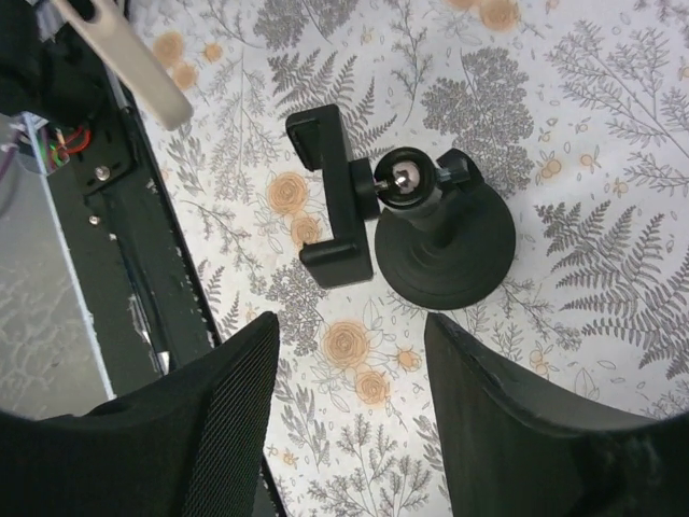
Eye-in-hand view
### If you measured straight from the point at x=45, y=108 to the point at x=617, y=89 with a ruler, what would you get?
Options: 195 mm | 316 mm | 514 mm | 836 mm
514 mm

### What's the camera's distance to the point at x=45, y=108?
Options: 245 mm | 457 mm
457 mm

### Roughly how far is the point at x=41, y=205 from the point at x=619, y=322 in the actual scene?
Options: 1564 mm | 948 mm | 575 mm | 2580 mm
575 mm

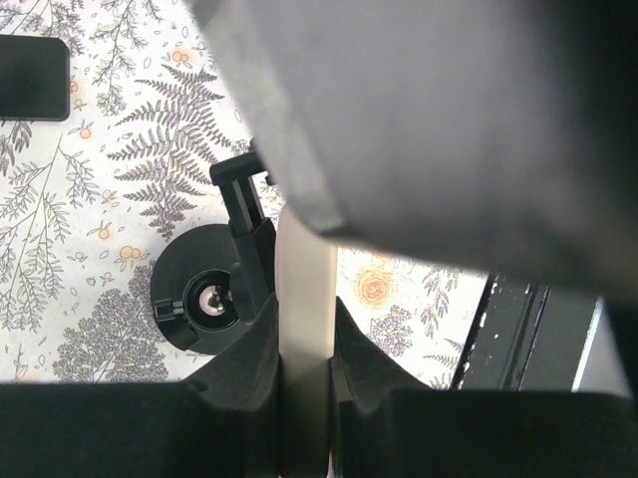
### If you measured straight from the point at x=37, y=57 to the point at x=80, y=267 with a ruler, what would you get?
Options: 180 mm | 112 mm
180 mm

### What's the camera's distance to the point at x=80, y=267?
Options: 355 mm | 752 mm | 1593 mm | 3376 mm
355 mm

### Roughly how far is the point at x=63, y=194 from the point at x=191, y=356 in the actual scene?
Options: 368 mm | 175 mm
175 mm

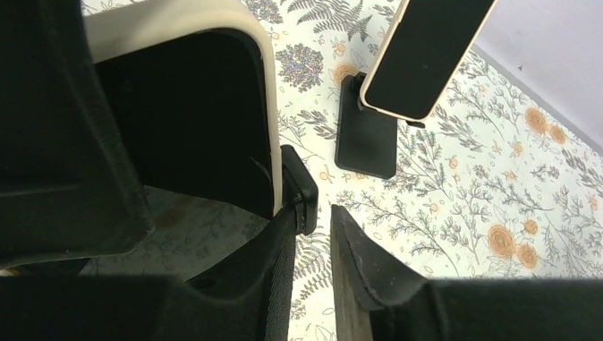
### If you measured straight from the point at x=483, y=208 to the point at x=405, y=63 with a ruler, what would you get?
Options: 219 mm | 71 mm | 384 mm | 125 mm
219 mm

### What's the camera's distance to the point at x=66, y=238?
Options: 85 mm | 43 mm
85 mm

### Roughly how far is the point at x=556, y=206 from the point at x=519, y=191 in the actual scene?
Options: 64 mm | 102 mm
64 mm

